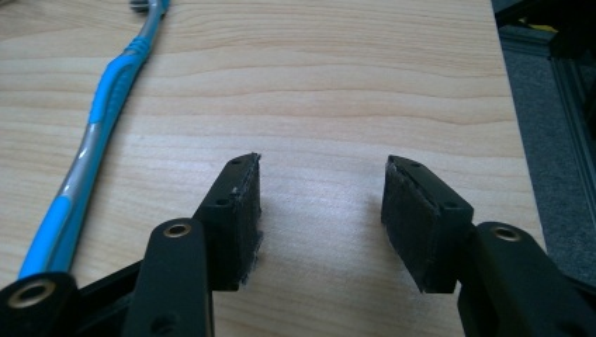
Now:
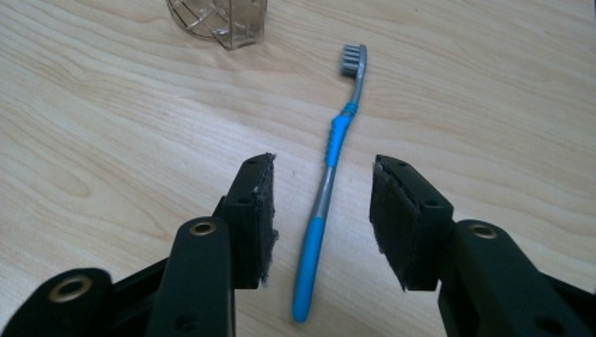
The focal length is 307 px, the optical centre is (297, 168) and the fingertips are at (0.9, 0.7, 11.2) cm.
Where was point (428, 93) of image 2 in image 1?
[258, 8]
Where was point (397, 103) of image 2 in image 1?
[214, 29]
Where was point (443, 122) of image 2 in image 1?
[279, 36]
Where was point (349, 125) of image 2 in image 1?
[137, 67]
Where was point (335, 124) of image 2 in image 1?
[109, 67]
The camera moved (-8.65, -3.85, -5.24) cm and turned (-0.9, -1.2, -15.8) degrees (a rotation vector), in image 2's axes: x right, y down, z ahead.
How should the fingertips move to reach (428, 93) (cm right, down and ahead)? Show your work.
In image 1: (258, 8)
Lens distortion: small
With the camera's turn undone = (258, 8) rotated by (0.9, 1.2, 15.8) degrees = (310, -2)
Disparity in x = 310 − 428 = -118 px
Pixels from centre = 310 − 297 = 13 px
Depth = (focal length × move right − pixels from centre × move ahead) / disparity = (307 × (-8.65) − 13 × (-5.24)) / (-118) = (-2655.55 − (-68.12)) / (-118) = -2587.43 / (-118) = 21.9 cm
Right of the camera = (x − centre x) × depth / focal length = (428 − 297) × 21.9 / 307 = 9.3 cm
Down from the camera = (y − centre y) × depth / focal length = (93 − 168) × 21.9 / 307 = -5.4 cm
From the fingertips = (right, down, depth) − fingertips = (9.3, -5.4, 21.9) − (0.9, 0.7, 11.2) = (8.4, -6.1, 10.7) cm
Between the fingers? no
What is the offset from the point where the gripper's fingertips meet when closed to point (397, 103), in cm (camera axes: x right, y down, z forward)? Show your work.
In image 1: (214, 29)
Lens distortion: small
With the camera's turn undone = (214, 29) rotated by (0.9, 1.2, 15.8) degrees = (262, 7)
Disparity in x = 262 − 397 = -135 px
Pixels from centre = 262 − 297 = -35 px
Depth = (focal length × move right − pixels from centre × move ahead) / disparity = (307 × (-8.65) − (-35) × (-5.24)) / (-135) = (-2655.55 − 183.4) / (-135) = -2838.95 / (-135) = 21.0 cm
Right of the camera = (x − centre x) × depth / focal length = (397 − 297) × 21.0 / 307 = 6.8 cm
Down from the camera = (y − centre y) × depth / focal length = (103 − 168) × 21.0 / 307 = -4.4 cm
From the fingertips = (right, down, depth) − fingertips = (6.8, -4.4, 21.0) − (0.9, 0.7, 11.2) = (5.9, -5.1, 9.8) cm
Between the fingers? no
